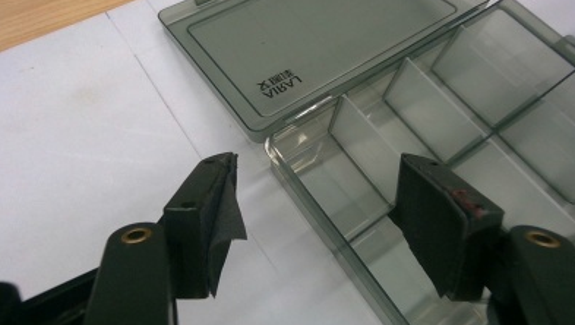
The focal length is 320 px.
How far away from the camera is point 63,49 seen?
0.733ft

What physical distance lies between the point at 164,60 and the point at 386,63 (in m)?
0.152

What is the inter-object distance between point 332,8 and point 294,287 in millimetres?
211

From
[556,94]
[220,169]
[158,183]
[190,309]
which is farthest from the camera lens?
[556,94]

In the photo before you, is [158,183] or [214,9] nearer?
[158,183]

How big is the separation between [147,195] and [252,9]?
0.161 m

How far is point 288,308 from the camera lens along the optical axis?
0.167m

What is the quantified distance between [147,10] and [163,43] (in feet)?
0.118

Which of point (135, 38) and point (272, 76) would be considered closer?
point (272, 76)

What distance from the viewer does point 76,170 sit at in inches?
7.43

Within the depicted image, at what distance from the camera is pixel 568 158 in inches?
7.28

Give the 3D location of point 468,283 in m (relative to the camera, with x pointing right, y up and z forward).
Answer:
(0.042, -0.028, 0.073)

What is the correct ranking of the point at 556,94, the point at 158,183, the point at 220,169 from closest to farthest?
1. the point at 220,169
2. the point at 158,183
3. the point at 556,94

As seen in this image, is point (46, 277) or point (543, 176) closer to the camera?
point (46, 277)

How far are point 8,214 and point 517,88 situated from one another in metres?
0.303

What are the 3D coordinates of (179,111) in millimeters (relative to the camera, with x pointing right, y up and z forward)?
(-71, 33, 209)

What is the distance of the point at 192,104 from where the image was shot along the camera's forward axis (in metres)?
0.212

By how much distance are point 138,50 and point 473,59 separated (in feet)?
0.748

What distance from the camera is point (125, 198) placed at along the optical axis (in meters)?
0.184

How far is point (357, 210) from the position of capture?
190 mm

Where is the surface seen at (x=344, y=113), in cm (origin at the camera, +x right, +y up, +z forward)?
(3.2, 2.8, 18.0)

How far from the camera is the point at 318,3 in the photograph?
0.835 feet

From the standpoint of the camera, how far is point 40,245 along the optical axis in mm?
171
